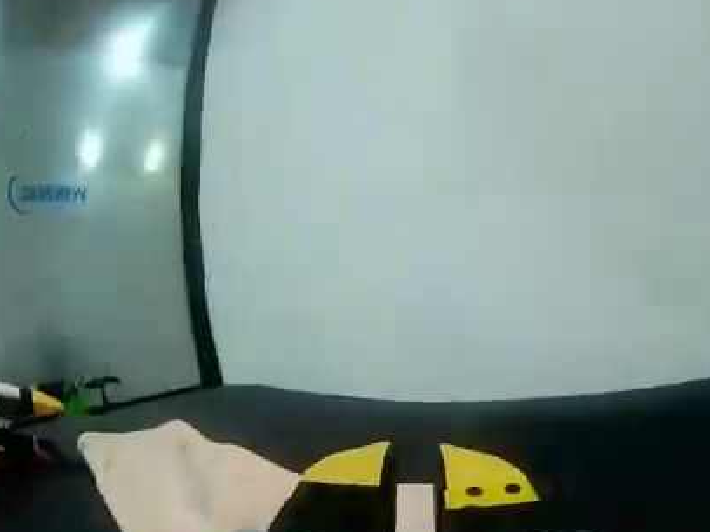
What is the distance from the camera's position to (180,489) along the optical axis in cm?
27.9

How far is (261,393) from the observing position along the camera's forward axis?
0.713 m

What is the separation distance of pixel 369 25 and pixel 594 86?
399 mm

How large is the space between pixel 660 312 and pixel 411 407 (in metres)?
0.340

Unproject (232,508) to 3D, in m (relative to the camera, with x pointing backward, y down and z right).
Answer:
(-0.238, 0.191, -0.109)

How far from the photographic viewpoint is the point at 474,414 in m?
0.389

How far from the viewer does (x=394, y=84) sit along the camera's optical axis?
0.509 meters

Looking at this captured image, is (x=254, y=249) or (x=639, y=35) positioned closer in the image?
(x=639, y=35)

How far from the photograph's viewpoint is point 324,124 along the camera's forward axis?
2.034ft

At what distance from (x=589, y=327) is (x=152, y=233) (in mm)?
1048

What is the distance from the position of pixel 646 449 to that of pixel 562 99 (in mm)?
370

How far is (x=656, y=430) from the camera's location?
0.204 meters

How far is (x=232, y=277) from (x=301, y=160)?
364 mm

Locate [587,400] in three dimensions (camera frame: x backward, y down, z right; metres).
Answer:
(-0.322, 0.149, 0.247)

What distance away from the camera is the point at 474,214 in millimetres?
433

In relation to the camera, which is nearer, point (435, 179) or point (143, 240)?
point (435, 179)

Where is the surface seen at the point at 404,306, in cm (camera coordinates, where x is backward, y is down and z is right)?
(-51.6, 5.8, 7.0)

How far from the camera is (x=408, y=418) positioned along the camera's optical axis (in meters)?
0.430

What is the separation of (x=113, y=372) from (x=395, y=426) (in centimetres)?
80.0

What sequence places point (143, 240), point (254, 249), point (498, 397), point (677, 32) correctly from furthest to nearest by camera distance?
point (143, 240) → point (254, 249) → point (498, 397) → point (677, 32)

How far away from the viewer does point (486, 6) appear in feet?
1.272

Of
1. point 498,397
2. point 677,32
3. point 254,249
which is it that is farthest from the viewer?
point 254,249

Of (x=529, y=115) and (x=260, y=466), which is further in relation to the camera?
(x=529, y=115)
